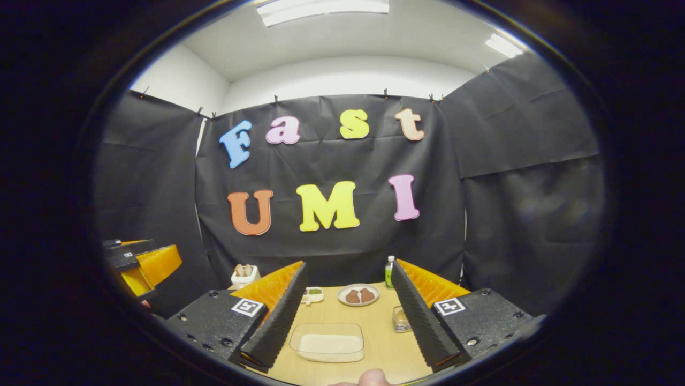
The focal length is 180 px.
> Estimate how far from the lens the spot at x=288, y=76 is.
1394 millimetres.
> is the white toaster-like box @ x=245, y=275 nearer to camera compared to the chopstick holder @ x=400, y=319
Nope.
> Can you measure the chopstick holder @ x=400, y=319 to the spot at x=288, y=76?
2339 millimetres.
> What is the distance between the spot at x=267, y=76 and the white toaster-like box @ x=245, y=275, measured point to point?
2235 millimetres.
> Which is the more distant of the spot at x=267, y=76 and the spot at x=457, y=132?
The spot at x=267, y=76.
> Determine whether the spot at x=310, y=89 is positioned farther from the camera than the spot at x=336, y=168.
Yep.
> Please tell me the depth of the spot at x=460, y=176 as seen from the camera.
1002 millimetres.
